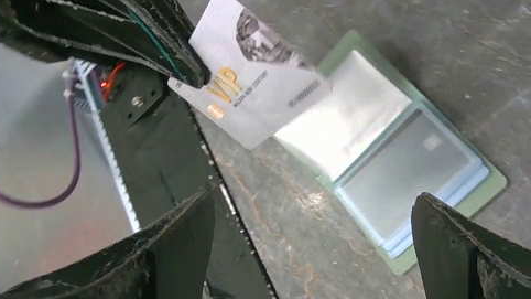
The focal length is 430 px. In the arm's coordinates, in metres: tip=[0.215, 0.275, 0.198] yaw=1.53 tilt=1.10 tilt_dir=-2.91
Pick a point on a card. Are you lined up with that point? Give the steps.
Card: at (264, 85)
Where the gripper would land if it went straight down: (431, 206)
Gap right in the picture ≈ -0.027 m
Gap up in the picture ≈ 0.048 m
Picture right, in the arm's axes = (cos(yaw), sin(yaw)) = (cos(1.53), sin(1.53)) = (0.041, 0.999)
Picture up, in the arm's axes = (-sin(yaw), cos(yaw)) = (-0.999, 0.041)
Move = gap right × picture right + gap up × picture up = -0.027 × (0.041, 0.999) + 0.048 × (-0.999, 0.041) = (-0.049, -0.025) m
Target = tip + move = (0.215, 0.275) + (-0.049, -0.025) = (0.166, 0.250) m
Distance to move = √((-0.049)² + (-0.025)²) = 0.055 m
Lined up (within 0.02 m)? 0.055 ≥ 0.02, so no
